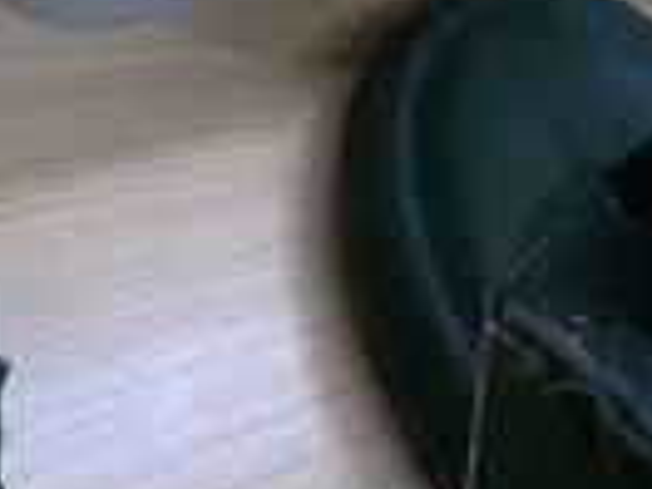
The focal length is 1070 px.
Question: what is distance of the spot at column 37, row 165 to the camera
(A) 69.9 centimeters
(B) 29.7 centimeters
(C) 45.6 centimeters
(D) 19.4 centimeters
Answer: D

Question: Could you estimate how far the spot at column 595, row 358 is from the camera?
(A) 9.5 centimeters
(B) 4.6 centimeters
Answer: A

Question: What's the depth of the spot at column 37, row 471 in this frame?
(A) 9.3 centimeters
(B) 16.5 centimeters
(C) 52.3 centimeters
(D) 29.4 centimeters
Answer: B

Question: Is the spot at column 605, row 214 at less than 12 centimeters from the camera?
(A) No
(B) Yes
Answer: A

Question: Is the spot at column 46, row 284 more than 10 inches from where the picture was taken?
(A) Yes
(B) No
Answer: B

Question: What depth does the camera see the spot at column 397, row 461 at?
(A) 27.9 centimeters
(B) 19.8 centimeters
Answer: B

